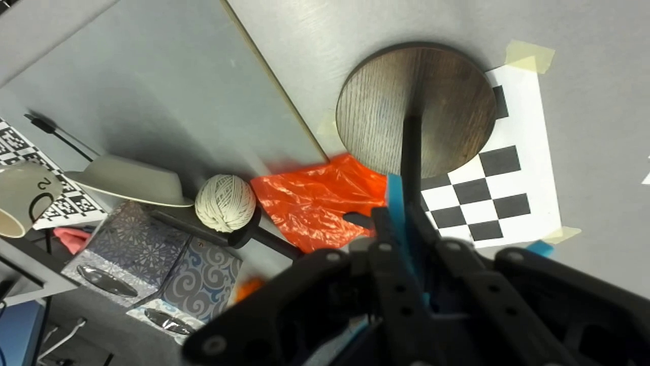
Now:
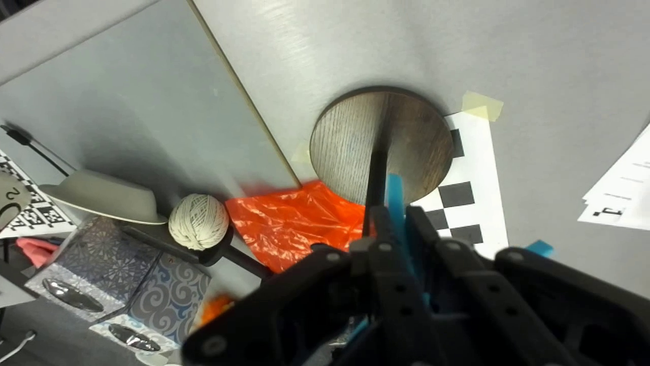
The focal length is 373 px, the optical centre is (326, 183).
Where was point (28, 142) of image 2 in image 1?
[53, 130]
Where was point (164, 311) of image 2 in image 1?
[197, 295]
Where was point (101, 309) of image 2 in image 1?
[136, 294]
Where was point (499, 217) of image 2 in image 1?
[549, 184]
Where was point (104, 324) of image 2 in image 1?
[140, 308]
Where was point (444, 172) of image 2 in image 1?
[486, 136]
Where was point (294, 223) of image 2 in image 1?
[324, 201]
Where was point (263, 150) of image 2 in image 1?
[286, 123]
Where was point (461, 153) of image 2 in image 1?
[505, 113]
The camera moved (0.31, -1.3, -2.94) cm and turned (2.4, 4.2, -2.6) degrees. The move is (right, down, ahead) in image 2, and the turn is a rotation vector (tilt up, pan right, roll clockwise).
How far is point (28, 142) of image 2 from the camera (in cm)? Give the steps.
In image 1: (53, 130)
Lens distortion: small
With the camera's turn undone = (53, 130) rotated by (-2.4, -4.2, 2.6) degrees = (13, 130)
Parallax in x = 13 - 28 = -15 px
Pixels from centre = 13 - 326 = -313 px
Depth = (focal length * move right - pixels from centre * move ahead) / parallax = (373 * 0.31 - (-313) * (-2.94)) / (-15) = (115.63 - 920.22) / (-15) = -804.59 / (-15) = 53.6 cm
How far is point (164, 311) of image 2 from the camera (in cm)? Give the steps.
In image 1: (197, 295)
Lens distortion: small
With the camera's turn undone = (197, 295) rotated by (-2.4, -4.2, 2.6) degrees = (158, 309)
Parallax in x = 158 - 164 = -6 px, too small to triangulate
Depth by eye ≈ 60.0 cm
